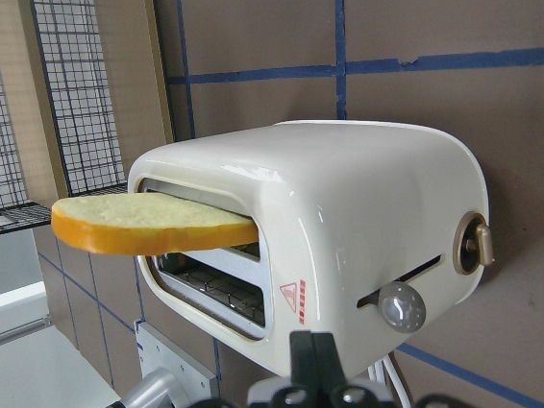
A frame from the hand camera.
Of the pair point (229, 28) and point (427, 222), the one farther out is point (229, 28).
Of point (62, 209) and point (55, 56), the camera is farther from point (55, 56).
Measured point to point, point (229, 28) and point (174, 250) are 318 mm apart.
